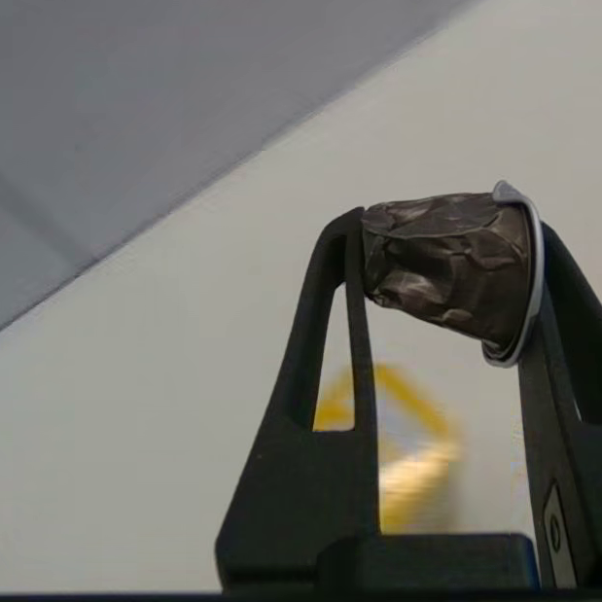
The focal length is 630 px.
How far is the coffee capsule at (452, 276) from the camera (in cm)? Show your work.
Real size ≈ 3.0 cm
Edge pixels: (365, 281), (543, 272)
Size in the image = sqrt((543 - 365)^2 + (281 - 272)^2) = 178 px
Distance = focal length * real size / size in the image = 630 * 3.0 / 178 = 10.6 cm
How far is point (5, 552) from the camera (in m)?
0.472
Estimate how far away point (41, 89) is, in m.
0.446
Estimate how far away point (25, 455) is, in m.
0.509
